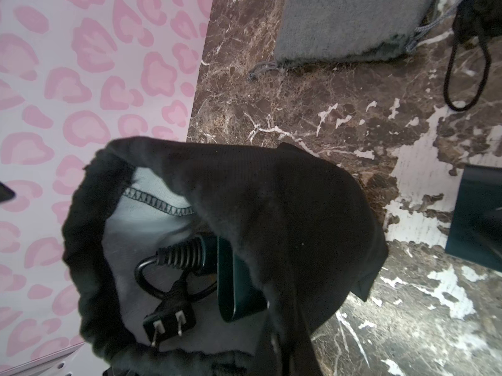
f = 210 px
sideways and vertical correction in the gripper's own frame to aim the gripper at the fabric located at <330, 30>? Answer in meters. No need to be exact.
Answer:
right: 0.06 m / up: 0.13 m
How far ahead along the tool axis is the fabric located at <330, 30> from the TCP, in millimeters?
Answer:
247 mm
